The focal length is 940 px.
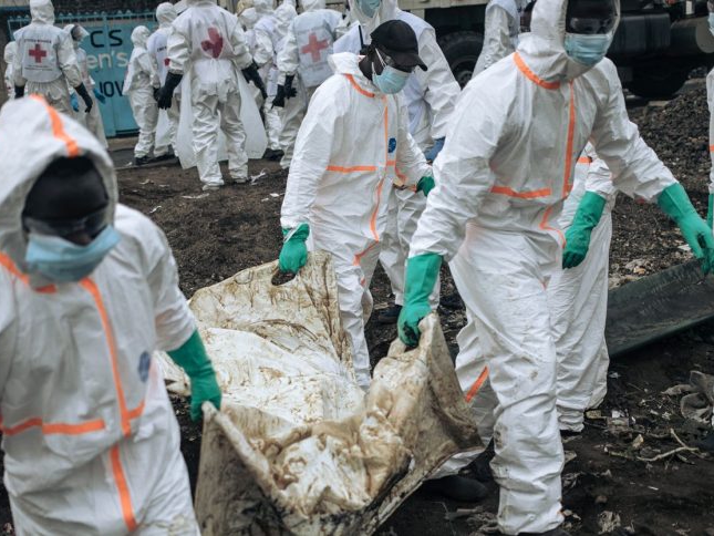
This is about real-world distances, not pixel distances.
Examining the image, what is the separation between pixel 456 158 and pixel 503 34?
226 inches

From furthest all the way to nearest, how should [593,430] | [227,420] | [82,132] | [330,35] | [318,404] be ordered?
[330,35]
[593,430]
[318,404]
[227,420]
[82,132]

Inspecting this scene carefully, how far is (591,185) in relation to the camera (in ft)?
14.1

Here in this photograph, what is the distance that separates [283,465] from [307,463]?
7 cm

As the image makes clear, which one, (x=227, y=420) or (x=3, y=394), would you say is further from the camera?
(x=227, y=420)

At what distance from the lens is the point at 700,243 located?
3.77 metres

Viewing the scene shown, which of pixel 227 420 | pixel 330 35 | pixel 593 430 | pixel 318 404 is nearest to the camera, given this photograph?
pixel 227 420

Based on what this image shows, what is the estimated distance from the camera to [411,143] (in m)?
4.95

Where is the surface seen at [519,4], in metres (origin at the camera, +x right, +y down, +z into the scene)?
(1.55, -2.50, 9.06)

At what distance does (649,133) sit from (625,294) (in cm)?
512

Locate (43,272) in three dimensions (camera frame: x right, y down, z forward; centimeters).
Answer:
(-64, 1, 191)

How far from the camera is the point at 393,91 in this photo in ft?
14.8

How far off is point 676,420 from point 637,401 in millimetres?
244

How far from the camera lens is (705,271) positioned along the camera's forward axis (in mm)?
3980

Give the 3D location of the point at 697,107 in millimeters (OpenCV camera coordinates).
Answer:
(3676, -1726, 10334)

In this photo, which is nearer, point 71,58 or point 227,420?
point 227,420

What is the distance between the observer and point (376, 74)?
4.50 metres

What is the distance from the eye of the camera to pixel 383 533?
355 cm

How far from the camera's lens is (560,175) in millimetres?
3411

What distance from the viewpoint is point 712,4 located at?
4.23 meters

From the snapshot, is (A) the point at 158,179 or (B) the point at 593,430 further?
(A) the point at 158,179

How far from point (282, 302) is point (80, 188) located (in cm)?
250

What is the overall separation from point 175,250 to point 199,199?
1607 mm
